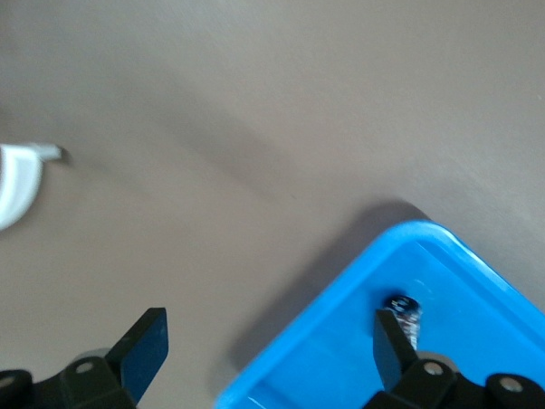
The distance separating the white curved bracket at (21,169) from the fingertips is 23.7 centimeters.
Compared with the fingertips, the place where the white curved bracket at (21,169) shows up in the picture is higher.
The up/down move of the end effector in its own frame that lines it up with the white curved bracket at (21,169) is 7.3 centimeters up.
